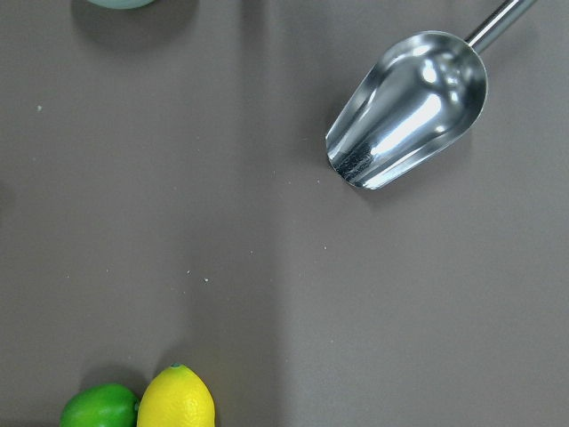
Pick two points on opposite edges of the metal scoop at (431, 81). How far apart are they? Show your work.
Physical size ≈ 9.6 cm
Edge pixels: (394, 44), (473, 123)
Size in pixels = √((473 − 394)² + (123 − 44)²) = 112 px
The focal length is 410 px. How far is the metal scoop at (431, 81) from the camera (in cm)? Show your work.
Depth = focal length × physical size ÷ size in pixels = 410 × 9.6 ÷ 112 = 35.1 cm
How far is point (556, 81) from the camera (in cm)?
38.0
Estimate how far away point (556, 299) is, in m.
0.371
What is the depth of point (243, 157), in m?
0.402
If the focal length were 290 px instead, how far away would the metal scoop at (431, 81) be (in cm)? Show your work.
Depth = focal length × physical size ÷ size in pixels = 290 × 9.6 ÷ 112 = 24.9 cm
